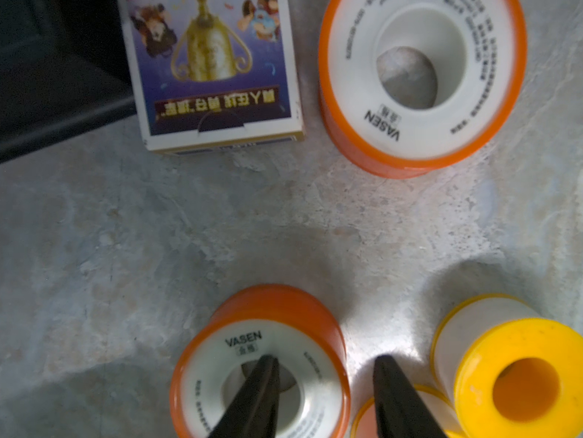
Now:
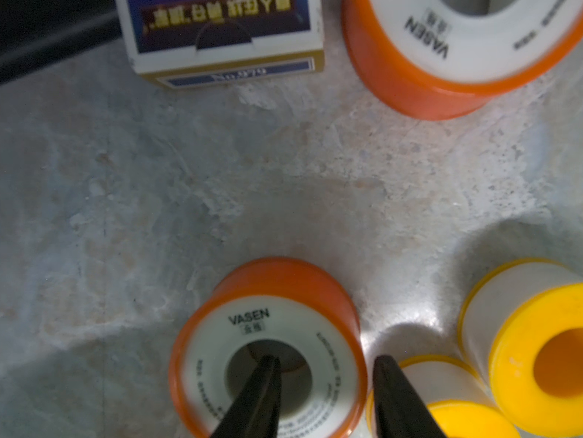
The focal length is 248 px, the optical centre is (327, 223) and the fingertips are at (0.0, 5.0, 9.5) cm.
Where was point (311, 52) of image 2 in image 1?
[293, 132]
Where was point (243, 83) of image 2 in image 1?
[237, 150]
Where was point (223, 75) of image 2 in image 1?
[220, 148]
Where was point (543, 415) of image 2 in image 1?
out of view
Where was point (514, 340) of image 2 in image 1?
[473, 369]
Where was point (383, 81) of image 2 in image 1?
[352, 152]
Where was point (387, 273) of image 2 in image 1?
[365, 309]
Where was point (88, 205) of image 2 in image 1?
[98, 253]
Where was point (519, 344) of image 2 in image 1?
[477, 373]
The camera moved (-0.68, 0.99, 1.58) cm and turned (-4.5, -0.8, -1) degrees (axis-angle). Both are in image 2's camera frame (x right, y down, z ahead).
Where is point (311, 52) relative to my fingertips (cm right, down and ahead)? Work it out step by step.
Same point in image 1: (293, 132)
Lens distortion: small
Without the rotation = (293, 132) rotated by (4.5, 0.8, 1) degrees = (297, 109)
Disparity in y = 109 - 52 = 57 px
Pixels from centre = 109 - 223 = -114 px
Depth = (focal length * move down - pixels from centre * move ahead) / disparity = (248 * 0.99 - (-114) * 1.58) / 57 = (245.52 - (-180.12)) / 57 = 425.64 / 57 = 7.5 cm
Right of the camera ~ -0.5 cm
Down from the camera ~ -4.8 cm
Offset = (right, down, depth) - fingertips = (-0.5, -4.8, 7.5) - (0.0, 5.0, 9.5) = (-0.5, -9.8, -2.0) cm
Between the fingers? no
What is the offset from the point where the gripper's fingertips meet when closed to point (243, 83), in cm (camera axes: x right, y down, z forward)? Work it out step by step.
Same point in image 1: (237, 150)
Lens distortion: small
Without the rotation = (237, 150) rotated by (4.5, 0.8, 1) degrees = (240, 127)
Disparity in y = 127 - 83 = 44 px
Pixels from centre = 127 - 223 = -96 px
Depth = (focal length * move down - pixels from centre * move ahead) / disparity = (248 * 0.99 - (-96) * 1.58) / 44 = (245.52 - (-151.68)) / 44 = 397.2 / 44 = 9.0 cm
Right of the camera ~ -3.1 cm
Down from the camera ~ -4.8 cm
Offset = (right, down, depth) - fingertips = (-3.1, -4.8, 9.0) - (0.0, 5.0, 9.5) = (-3.1, -9.8, -0.5) cm
Between the fingers? no
